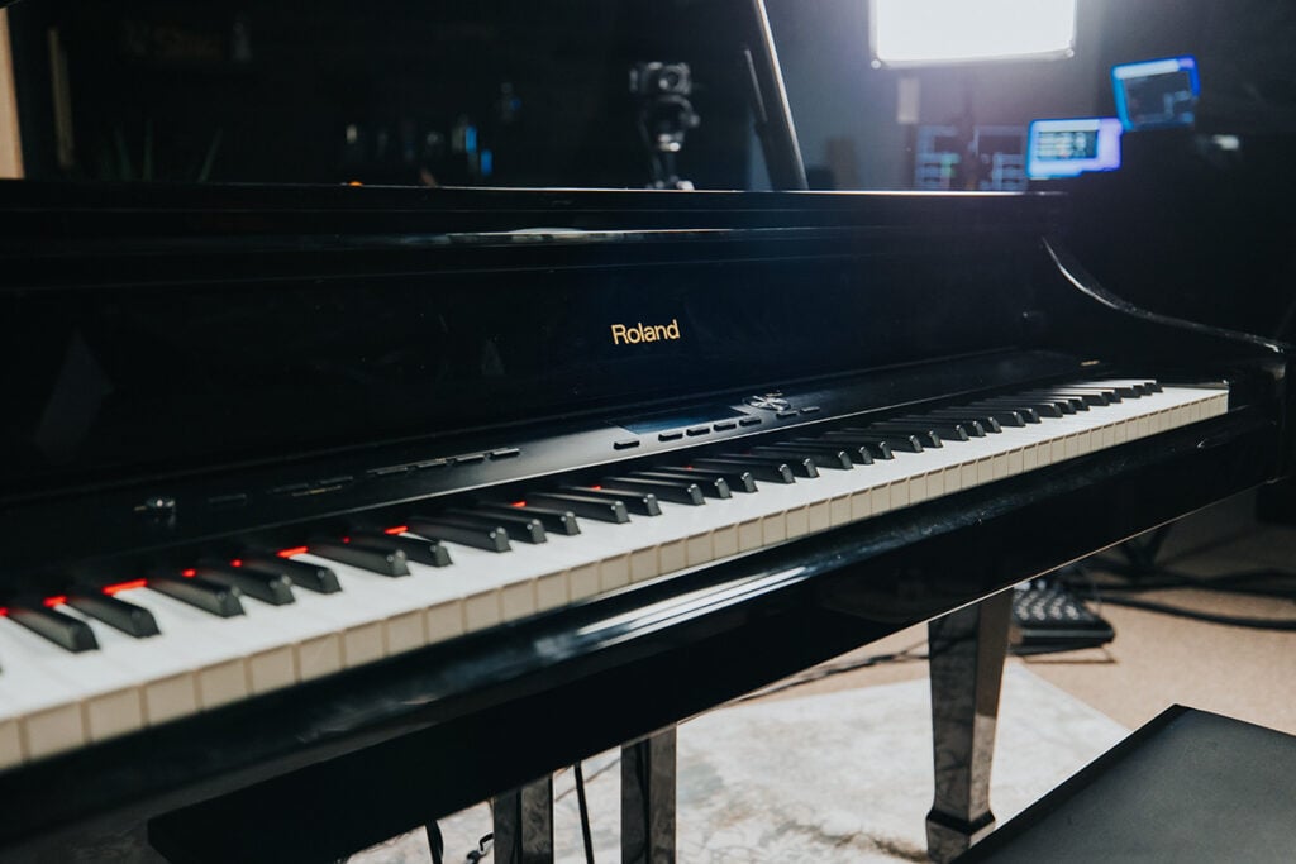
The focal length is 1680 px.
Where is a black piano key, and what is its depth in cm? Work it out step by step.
Position in the image: (658, 488)
Edges: (603, 480), (705, 496)
Size in the image = √((705 − 603)² + (496 − 480)²) = 103 px
Actual size ≈ 7.5 cm
Depth = focal length × actual size / size in the image = 1680 × 7.5 / 103 = 122.3 cm
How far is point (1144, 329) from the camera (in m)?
1.565
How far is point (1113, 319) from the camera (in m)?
1.579
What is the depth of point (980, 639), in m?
1.521
